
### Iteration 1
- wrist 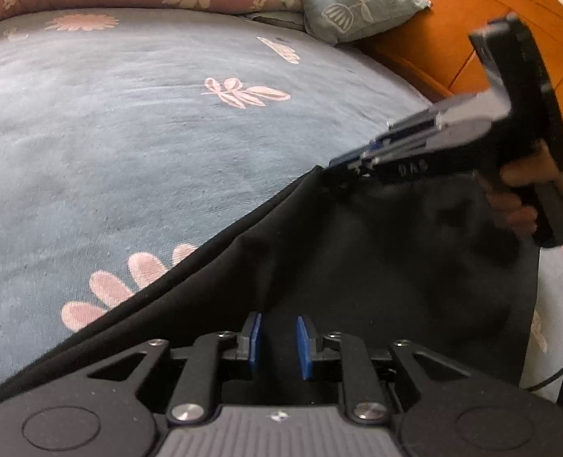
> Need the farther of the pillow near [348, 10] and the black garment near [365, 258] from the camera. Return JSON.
{"result": "pillow"}
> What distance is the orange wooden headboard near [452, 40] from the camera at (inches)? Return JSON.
{"result_in": 28.6}
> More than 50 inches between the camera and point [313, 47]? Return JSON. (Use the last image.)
{"result": false}

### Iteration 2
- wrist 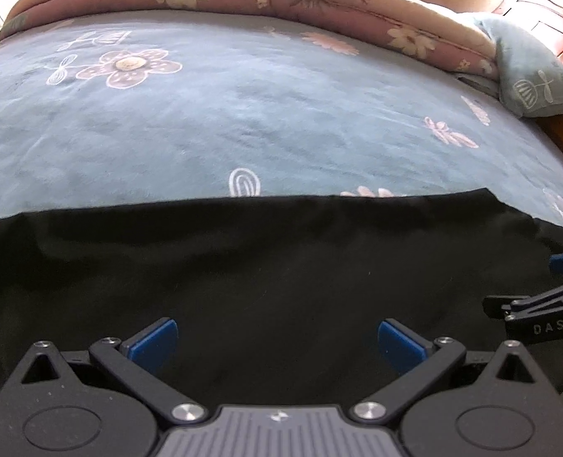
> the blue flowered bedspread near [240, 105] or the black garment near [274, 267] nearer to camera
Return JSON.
{"result": "black garment"}
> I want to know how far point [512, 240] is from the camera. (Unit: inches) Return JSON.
{"result_in": 11.6}
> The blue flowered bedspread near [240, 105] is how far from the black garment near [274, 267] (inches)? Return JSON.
{"result_in": 8.9}

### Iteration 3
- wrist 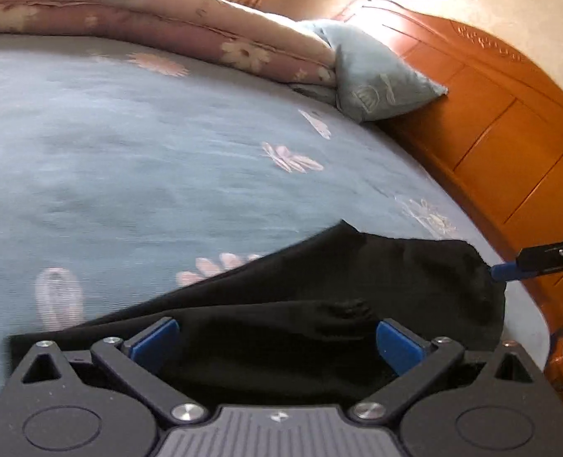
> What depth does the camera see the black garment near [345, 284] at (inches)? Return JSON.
{"result_in": 11.3}
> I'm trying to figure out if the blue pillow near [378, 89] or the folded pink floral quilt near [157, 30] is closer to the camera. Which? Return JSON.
{"result": "folded pink floral quilt"}
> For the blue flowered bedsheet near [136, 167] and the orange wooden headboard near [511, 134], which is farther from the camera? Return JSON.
{"result": "orange wooden headboard"}
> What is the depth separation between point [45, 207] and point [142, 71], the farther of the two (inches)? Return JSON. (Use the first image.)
{"result_in": 6.1}

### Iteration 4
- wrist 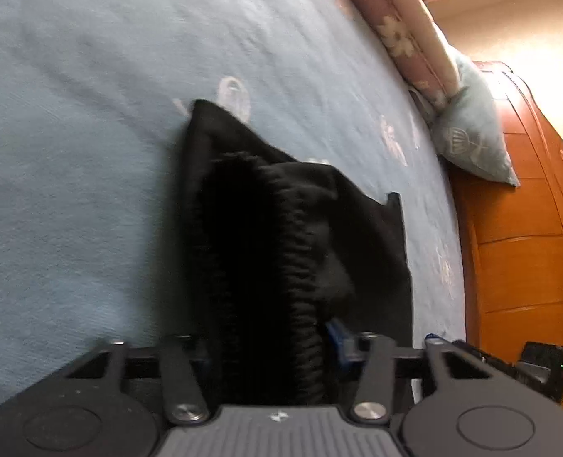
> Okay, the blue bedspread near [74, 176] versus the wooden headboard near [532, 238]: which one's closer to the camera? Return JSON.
{"result": "blue bedspread"}
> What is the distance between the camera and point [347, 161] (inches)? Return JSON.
{"result_in": 11.8}
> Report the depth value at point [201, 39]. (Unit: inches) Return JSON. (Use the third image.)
{"result_in": 27.1}
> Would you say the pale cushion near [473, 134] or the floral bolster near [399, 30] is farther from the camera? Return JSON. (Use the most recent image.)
{"result": "pale cushion"}
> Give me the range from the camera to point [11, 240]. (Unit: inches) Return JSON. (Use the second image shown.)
{"result_in": 6.1}
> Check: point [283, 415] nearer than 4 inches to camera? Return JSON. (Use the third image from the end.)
{"result": true}
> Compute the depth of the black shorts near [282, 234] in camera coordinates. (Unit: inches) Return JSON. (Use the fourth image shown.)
{"result_in": 4.6}
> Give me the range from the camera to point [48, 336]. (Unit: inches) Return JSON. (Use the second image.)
{"result_in": 5.5}
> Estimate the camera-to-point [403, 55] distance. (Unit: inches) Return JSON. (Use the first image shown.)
{"result_in": 33.9}
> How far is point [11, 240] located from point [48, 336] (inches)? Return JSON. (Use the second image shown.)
{"result_in": 2.9}
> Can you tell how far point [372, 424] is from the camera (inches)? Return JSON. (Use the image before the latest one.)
{"result_in": 2.2}
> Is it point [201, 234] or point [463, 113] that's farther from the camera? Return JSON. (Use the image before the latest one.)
{"result": "point [463, 113]"}
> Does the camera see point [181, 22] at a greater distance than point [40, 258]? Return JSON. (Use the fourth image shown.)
{"result": true}
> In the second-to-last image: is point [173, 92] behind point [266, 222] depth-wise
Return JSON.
{"result": true}
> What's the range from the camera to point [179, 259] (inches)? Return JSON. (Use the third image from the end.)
{"result_in": 7.6}
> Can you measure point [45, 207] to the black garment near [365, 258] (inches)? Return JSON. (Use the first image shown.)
{"result_in": 8.3}
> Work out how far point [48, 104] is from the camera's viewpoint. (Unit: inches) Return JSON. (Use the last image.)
{"result_in": 3.4}
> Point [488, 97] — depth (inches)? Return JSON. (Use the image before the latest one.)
{"result_in": 31.9}
